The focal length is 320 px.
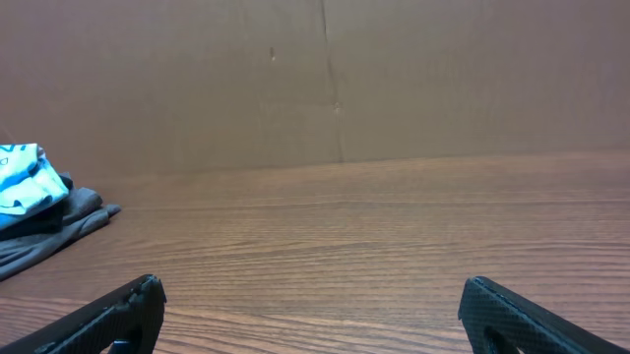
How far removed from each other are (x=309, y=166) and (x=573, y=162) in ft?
1.467

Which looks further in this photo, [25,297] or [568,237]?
[25,297]

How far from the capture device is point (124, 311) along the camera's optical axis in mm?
76

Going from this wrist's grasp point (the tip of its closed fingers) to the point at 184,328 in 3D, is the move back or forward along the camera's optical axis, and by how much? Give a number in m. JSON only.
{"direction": "forward", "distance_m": 0.231}

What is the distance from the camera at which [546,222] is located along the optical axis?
0.386 meters

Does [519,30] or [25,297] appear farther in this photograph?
[519,30]

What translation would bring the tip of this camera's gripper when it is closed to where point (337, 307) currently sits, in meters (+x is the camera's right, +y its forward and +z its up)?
(0.025, 0.227, -0.098)

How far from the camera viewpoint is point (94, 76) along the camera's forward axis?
2.176 feet

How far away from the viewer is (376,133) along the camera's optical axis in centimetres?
59.9

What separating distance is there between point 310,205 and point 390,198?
0.126 meters

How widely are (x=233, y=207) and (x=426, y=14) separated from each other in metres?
0.444

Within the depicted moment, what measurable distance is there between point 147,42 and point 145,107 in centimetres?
13.4

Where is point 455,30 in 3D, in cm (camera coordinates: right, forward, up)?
(22.7, 50.3, 23.0)

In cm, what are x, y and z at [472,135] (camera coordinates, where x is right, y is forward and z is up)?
(28.4, 56.6, 7.2)

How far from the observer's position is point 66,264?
0.467 metres

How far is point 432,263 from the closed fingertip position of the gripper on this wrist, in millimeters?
301

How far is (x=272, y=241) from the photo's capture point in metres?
0.440

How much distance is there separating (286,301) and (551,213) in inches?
13.62

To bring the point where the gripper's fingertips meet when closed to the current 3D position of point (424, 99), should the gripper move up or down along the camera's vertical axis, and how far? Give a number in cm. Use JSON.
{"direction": "up", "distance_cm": 16.8}

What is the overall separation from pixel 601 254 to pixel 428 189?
218 mm

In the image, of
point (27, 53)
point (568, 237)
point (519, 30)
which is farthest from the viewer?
point (27, 53)

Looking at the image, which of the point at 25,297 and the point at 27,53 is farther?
the point at 27,53

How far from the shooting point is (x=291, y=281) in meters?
0.365

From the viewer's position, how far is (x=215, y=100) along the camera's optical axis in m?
0.635

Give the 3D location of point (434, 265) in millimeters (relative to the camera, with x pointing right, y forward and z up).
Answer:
(135, 351, -100)

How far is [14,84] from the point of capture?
0.716 meters

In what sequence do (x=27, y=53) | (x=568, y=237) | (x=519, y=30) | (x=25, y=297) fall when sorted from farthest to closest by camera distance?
(x=27, y=53)
(x=519, y=30)
(x=25, y=297)
(x=568, y=237)
